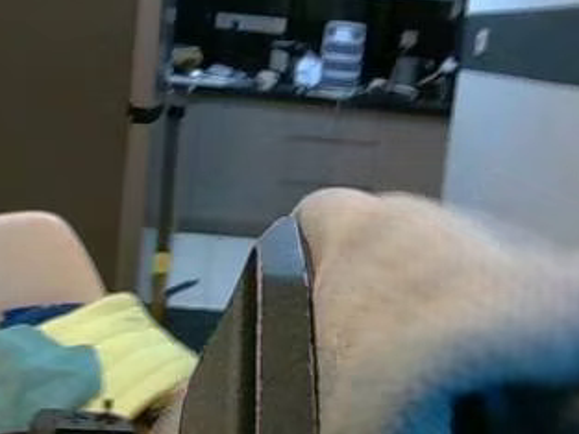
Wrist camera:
The depth of point x=106, y=372 is 46in.
Point x=400, y=266 has a depth from the camera of 3in.
Taking point x=322, y=204 as the reference, point x=115, y=364 is farther away by 43in.
Ranking point x=319, y=296 and point x=337, y=194 by depth, the farther comes out as point x=337, y=194.
